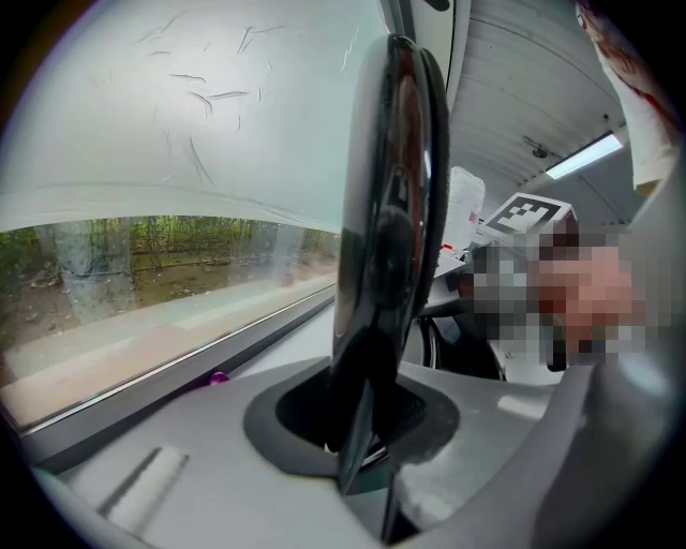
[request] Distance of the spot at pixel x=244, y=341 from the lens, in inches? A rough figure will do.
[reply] That's 15 in.
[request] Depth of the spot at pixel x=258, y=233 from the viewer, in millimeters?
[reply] 392 mm.
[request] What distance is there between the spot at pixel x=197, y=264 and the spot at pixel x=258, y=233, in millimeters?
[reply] Looks like 172 mm.
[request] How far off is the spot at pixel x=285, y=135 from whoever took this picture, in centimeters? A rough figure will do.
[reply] I'd say 31 cm.
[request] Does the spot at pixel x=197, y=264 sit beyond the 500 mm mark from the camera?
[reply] No.
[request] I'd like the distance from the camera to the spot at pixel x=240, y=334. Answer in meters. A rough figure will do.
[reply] The camera is 0.40 m from the spot at pixel x=240, y=334.
